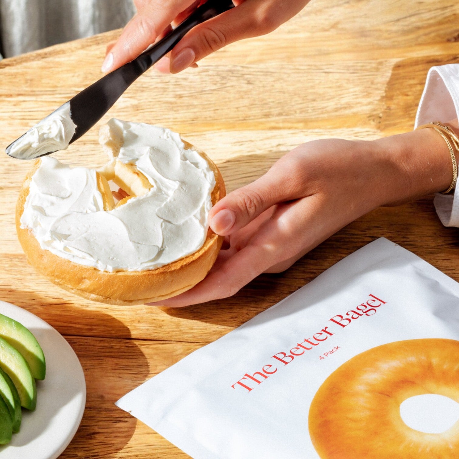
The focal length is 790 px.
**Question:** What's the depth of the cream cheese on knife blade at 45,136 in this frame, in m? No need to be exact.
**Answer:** 0.42

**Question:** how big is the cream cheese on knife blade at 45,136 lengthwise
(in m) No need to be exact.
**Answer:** 0.04

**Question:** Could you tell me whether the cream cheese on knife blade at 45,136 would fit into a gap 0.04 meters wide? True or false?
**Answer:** true

